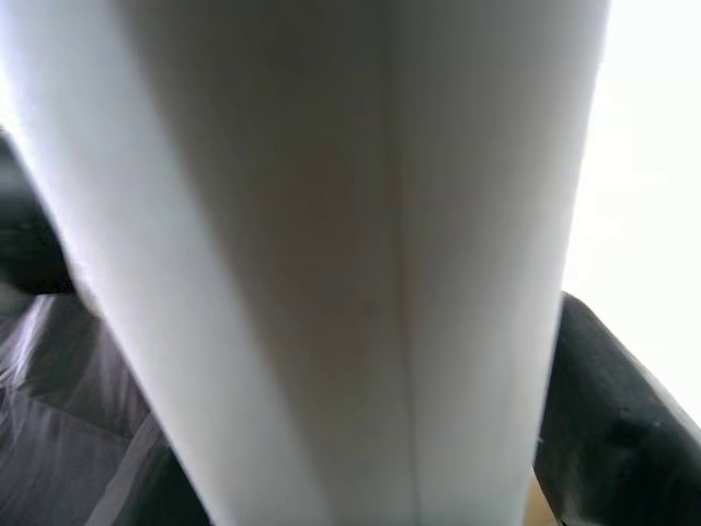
(1) In this picture, how far from the camera is point (242, 95)? (Unit: cm)
Solution: approximately 4.2 cm
(2) Which of point (186, 45) or point (152, 457) is the shorter distance from the camera?
Solution: point (186, 45)
(3) For this image, determine the depth of point (596, 343). (Unit: cm)
Solution: approximately 6.5 cm
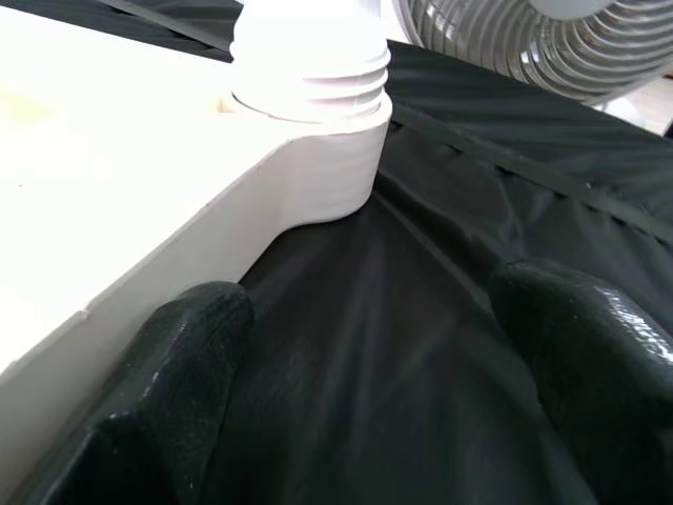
(4) In this picture, how far from the camera is point (268, 87)? (Unit: cm)
Solution: approximately 13.3 cm
(5) Which of point (497, 299) or point (302, 354) is the shorter distance from the camera?
Solution: point (497, 299)
(6) For this image, determine the depth of point (229, 387). (Unit: cm)
Solution: approximately 8.3 cm
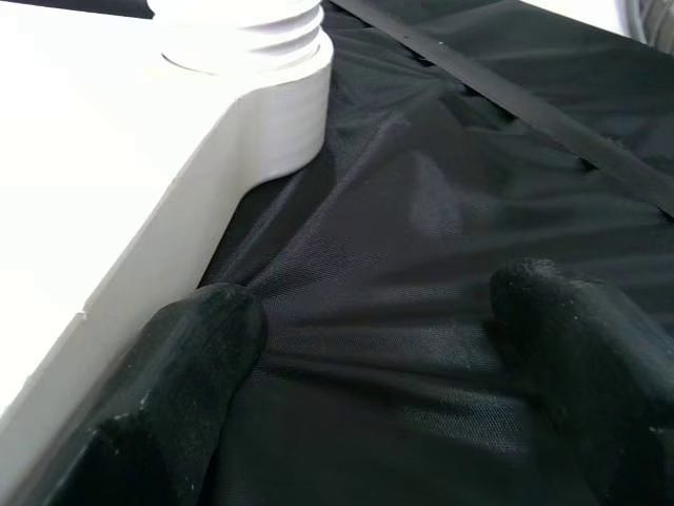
(7) In this picture, how far from the camera is point (401, 162)? (Unit: cm)
Solution: approximately 14.8 cm
(8) Which of point (646, 213) or point (475, 99) is the shorter distance from the camera?
Solution: point (646, 213)
(9) For this image, determine the depth of point (420, 53). (Unit: cm)
Solution: approximately 23.9 cm
